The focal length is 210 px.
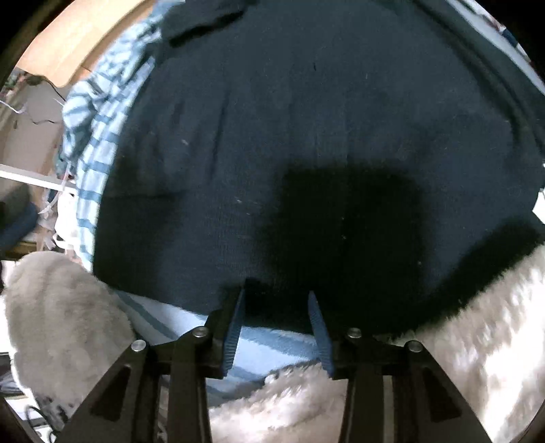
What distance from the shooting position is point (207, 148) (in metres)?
0.177

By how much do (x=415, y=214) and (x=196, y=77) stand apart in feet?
0.922

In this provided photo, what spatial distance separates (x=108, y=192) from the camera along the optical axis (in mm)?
232

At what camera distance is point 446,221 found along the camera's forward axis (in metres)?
0.113

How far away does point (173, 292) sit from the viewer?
17.9cm

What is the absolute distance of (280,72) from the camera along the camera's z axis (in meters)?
0.159

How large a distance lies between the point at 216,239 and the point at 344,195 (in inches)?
4.15

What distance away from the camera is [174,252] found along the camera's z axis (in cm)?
18.0

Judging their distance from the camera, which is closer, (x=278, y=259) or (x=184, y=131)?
(x=278, y=259)

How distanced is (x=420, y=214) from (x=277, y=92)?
15.8 cm

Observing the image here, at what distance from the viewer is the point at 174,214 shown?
0.184 metres

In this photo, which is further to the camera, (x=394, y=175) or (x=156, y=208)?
(x=156, y=208)

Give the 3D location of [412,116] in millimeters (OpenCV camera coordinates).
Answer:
(109, -94, 116)

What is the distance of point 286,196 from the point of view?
0.152 metres

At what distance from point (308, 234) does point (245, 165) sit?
0.076m

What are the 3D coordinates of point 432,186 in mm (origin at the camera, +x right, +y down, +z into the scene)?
(116, -37, 116)
